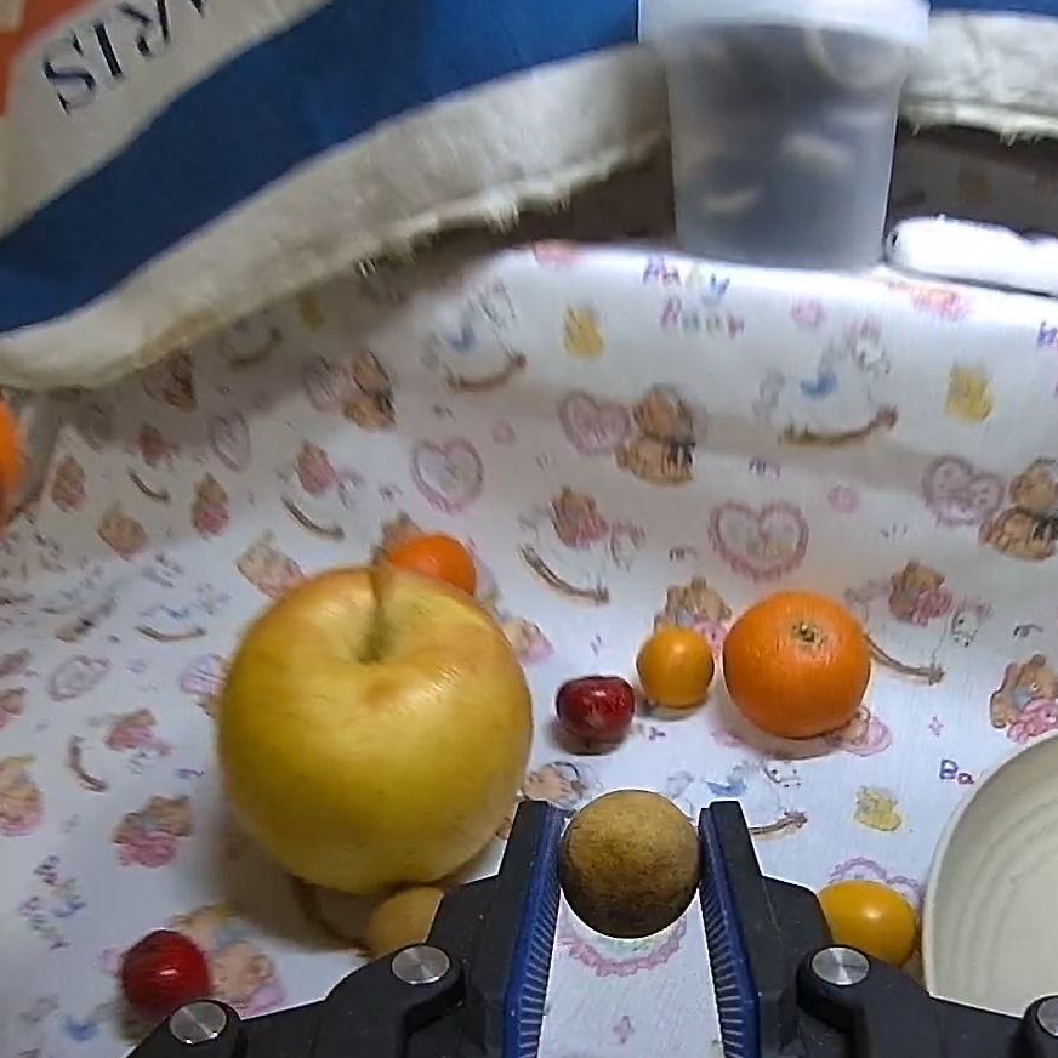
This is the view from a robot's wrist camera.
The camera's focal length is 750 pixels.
- In terms of real-world dimensions, which object is larger, the yellow apple or the small orange fruit seen at (675, 665)?
- the yellow apple
- Tell me whether the small orange fruit seen at (675, 665) is left or right of the yellow fruit seen at (869, 920) in the image.
- left
- From the camera's view, does the small brown round fruit seen at (630, 865) sit to the right or to the left of the yellow apple?
- right
